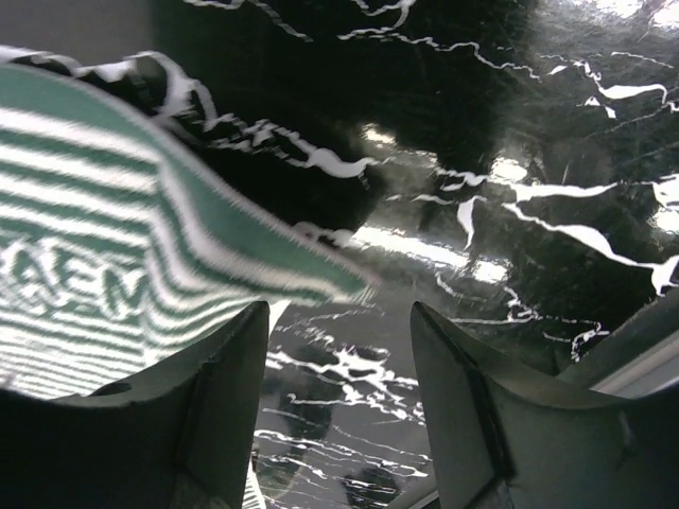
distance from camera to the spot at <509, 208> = 140 mm
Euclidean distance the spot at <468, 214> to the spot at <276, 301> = 100 mm
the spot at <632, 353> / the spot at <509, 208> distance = 102 mm
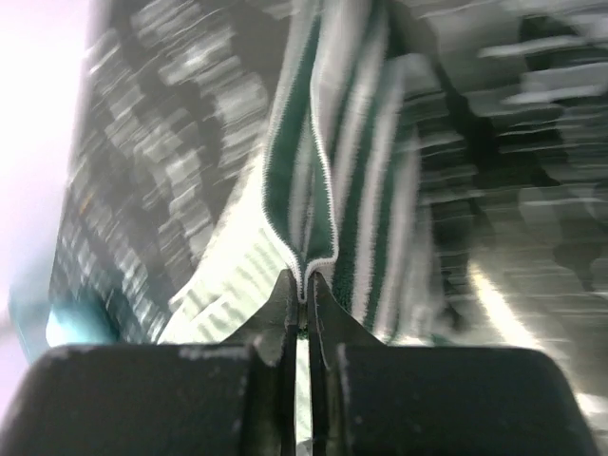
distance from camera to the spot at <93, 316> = 594 mm
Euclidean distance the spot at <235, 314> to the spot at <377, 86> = 261 mm
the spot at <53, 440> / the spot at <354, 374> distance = 24 mm
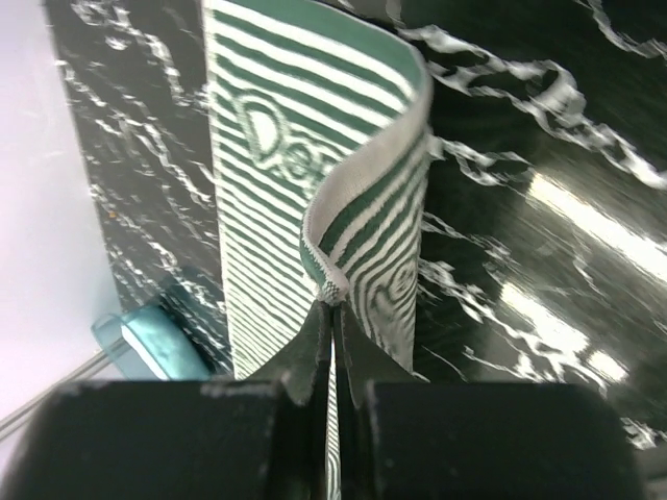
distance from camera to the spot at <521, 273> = 259 mm
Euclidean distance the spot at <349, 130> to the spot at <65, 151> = 519 mm
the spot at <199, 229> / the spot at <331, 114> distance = 285 mm
